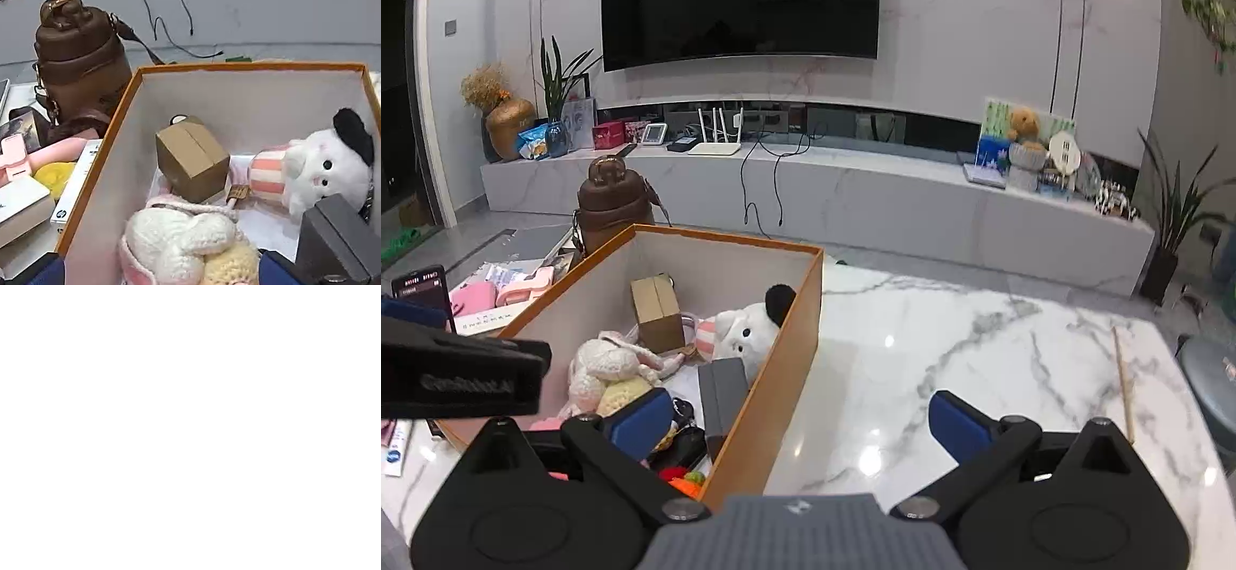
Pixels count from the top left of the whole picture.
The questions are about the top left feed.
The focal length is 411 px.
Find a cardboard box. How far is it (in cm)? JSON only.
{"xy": [192, 160], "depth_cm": 35.2}
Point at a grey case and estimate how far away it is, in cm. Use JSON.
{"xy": [343, 243], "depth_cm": 24.7}
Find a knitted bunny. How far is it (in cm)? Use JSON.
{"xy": [184, 251], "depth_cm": 26.8}
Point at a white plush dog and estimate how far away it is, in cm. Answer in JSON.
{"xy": [324, 172], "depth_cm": 30.0}
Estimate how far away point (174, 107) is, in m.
0.40
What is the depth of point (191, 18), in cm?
139.1
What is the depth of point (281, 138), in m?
0.40
